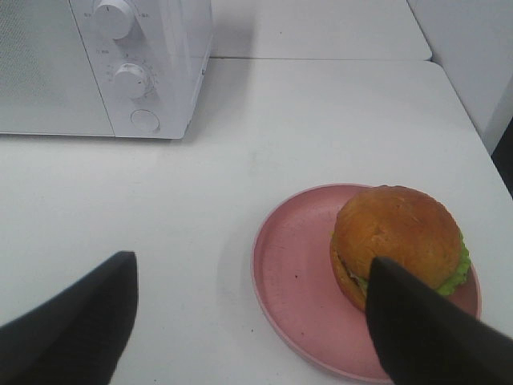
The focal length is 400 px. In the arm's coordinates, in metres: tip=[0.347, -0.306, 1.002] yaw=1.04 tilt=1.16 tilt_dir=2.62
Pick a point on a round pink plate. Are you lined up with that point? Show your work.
Round pink plate: at (280, 273)
Spot straight below the gripper: below the picture
Offset right in the picture ≈ 0.027 m
Offset up in the picture ≈ 0.157 m
Picture right, in the arm's axes = (cos(yaw), sin(yaw)) = (cos(1.04), sin(1.04)) = (0.506, 0.862)
Picture up, in the arm's axes = (-sin(yaw), cos(yaw)) = (-0.862, 0.506)
Move = offset right × picture right + offset up × picture up = 0.027 × (0.506, 0.862) + 0.157 × (-0.862, 0.506) = (-0.122, 0.103) m
Target = tip + move = (0.347, -0.306) + (-0.122, 0.103) = (0.225, -0.203) m
Length of the move = √((-0.122)² + 0.103²) = 0.160 m
Lined up (within 0.02 m)? 0.160 ≥ 0.02, so no
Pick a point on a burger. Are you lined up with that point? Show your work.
Burger: at (397, 237)
Spot straight below the gripper: below the picture
Offset right in the picture ≈ 0.114 m
Offset up in the picture ≈ 0.130 m
Picture right, in the arm's axes = (cos(yaw), sin(yaw)) = (cos(1.04), sin(1.04)) = (0.506, 0.862)
Picture up, in the arm's axes = (-sin(yaw), cos(yaw)) = (-0.862, 0.506)
Move = offset right × picture right + offset up × picture up = 0.114 × (0.506, 0.862) + 0.130 × (-0.862, 0.506) = (-0.054, 0.164) m
Target = tip + move = (0.347, -0.306) + (-0.054, 0.164) = (0.293, -0.142) m
Length of the move = √((-0.054)² + 0.164²) = 0.173 m
Lined up (within 0.02 m)? 0.173 ≥ 0.02, so no
